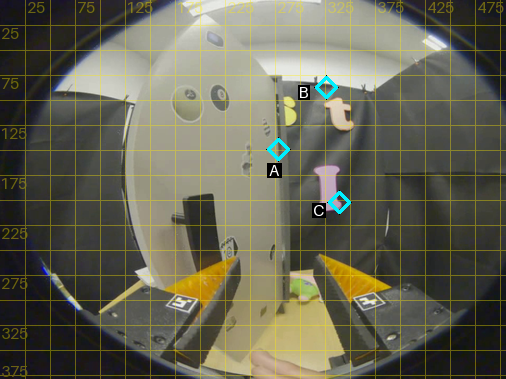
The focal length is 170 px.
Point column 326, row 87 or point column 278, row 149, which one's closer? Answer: point column 278, row 149
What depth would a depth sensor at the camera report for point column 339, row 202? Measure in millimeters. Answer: 932
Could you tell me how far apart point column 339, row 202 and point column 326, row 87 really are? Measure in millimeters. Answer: 900
